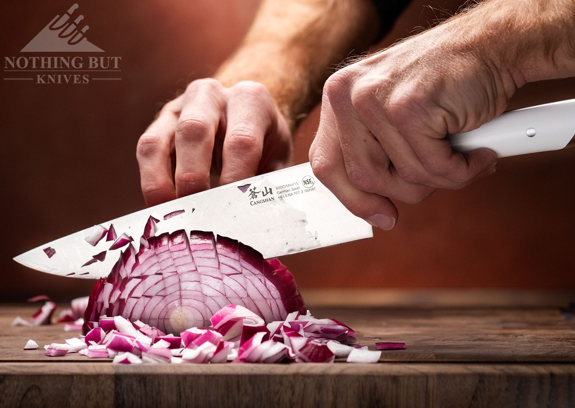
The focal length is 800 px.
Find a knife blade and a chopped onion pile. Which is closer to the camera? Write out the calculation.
Knife blade: pixel (226, 214), depth: about 46.2 cm
Chopped onion pile: pixel (219, 341), depth: about 38.6 cm
Depths: 38.6 < 46.2
Closer to the camera: chopped onion pile
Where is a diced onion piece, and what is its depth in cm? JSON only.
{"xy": [363, 356], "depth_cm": 38.2}
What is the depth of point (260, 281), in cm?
44.8
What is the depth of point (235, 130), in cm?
49.2
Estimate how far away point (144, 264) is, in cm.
45.1
